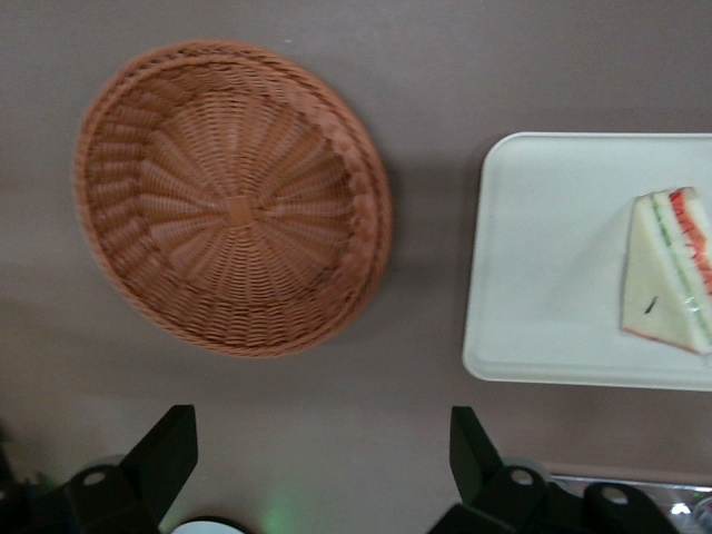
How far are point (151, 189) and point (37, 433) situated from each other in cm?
42.6

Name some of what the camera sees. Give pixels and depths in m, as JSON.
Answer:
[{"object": "tray", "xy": [533, 300], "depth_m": 0.451}]

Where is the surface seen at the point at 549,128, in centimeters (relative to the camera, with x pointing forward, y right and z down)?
(38.7, 17.1, -13.0)

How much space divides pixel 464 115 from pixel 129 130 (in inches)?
11.99

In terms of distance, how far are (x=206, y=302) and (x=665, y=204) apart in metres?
0.463

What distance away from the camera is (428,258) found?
445 millimetres

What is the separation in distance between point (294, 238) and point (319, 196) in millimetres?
52

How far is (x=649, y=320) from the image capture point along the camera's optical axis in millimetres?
436

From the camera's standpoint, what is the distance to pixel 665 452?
0.512 m

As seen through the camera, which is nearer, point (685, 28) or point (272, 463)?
point (685, 28)

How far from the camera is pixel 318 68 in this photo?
0.385 meters

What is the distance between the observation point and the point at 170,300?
0.453m

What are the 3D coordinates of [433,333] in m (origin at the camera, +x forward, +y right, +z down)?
(0.479, 0.082, 0.067)

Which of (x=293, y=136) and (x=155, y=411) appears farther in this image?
(x=155, y=411)

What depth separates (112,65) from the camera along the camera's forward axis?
1.315ft

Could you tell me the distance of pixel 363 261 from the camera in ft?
1.332

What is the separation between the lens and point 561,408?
0.502 meters

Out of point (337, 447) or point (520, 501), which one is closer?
point (520, 501)
